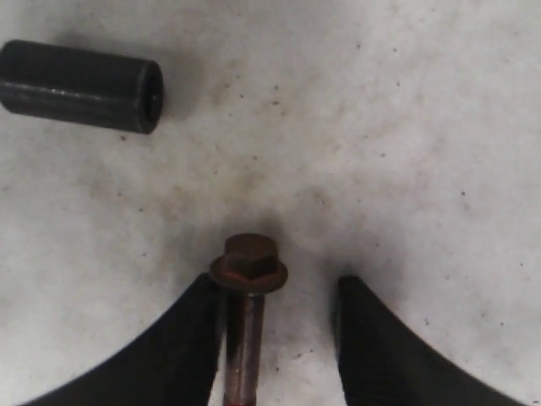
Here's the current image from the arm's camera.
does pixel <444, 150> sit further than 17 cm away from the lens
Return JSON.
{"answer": false}
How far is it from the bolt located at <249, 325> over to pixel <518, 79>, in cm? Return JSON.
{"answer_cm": 9.4}
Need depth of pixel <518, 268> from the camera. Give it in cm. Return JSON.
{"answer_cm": 11.9}
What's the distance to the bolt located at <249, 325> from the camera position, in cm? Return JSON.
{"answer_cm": 11.1}
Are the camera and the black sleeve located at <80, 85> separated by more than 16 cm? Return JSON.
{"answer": false}
